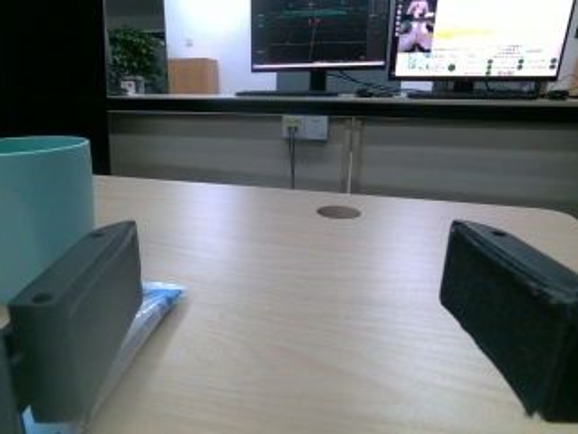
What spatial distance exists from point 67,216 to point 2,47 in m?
1.30

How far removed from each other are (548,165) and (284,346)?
146.8cm

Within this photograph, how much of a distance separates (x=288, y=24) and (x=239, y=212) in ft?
4.97

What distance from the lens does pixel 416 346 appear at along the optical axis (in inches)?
8.82

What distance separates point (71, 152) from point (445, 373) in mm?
244

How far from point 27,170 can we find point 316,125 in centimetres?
128.8

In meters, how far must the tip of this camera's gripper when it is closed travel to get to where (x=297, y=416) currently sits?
0.10

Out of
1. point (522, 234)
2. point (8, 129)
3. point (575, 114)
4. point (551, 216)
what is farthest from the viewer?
point (8, 129)

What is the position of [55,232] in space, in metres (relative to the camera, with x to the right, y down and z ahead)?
(-0.147, 0.010, 0.234)

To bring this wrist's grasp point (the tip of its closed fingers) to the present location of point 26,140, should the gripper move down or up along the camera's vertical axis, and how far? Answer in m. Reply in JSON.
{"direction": "up", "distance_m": 0.064}

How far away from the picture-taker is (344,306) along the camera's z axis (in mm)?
260

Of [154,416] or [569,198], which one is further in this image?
[569,198]

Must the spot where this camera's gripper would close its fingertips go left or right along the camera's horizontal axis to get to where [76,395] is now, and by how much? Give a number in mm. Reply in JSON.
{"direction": "left", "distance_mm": 35}

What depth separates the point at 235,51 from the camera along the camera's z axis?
8.540ft

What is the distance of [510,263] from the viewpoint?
68mm

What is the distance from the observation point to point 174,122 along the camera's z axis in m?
1.56

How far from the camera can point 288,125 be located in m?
1.46

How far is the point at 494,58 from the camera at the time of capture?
4.962ft

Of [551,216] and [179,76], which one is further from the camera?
[179,76]

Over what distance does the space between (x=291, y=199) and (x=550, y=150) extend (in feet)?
4.06

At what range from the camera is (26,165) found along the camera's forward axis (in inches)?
8.35

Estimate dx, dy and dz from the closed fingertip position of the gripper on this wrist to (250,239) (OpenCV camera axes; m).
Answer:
(-0.037, 0.015, 0.254)

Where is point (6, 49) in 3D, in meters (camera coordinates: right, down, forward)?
(-0.896, -0.531, 1.167)

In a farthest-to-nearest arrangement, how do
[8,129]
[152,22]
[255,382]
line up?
[152,22] → [8,129] → [255,382]

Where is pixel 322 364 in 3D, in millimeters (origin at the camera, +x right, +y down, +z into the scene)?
(17, 76, 206)

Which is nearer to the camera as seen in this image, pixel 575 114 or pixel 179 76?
pixel 575 114

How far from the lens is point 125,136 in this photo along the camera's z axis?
63.82 inches
